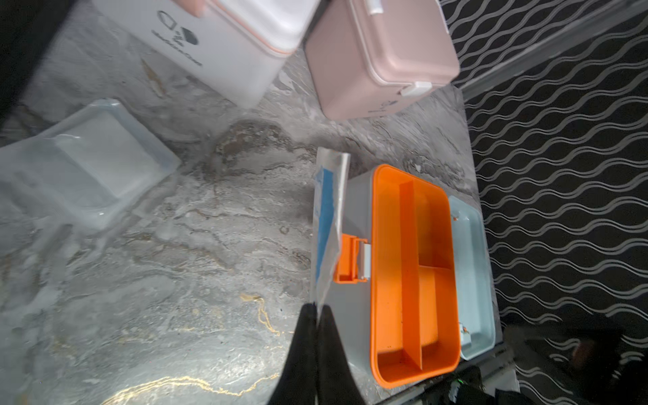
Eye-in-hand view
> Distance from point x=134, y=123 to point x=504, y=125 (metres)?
0.908 metres
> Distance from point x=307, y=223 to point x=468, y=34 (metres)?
0.659 metres
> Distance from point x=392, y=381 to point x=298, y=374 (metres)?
0.227 metres
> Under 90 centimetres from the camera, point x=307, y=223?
yep
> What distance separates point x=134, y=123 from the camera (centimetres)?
25.7 centimetres
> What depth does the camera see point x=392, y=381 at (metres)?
0.227 metres
